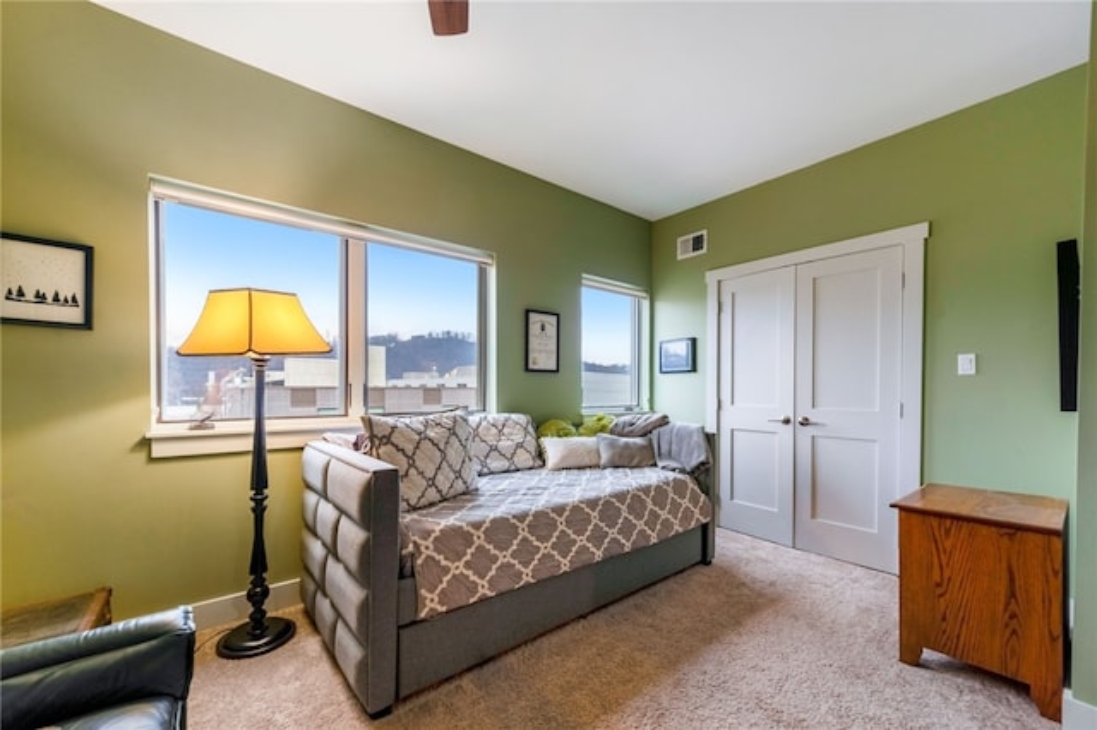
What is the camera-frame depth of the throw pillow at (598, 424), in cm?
329.2
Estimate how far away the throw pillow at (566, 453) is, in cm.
291.2
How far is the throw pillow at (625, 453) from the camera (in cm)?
292.4
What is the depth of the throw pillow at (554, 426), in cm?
314.5
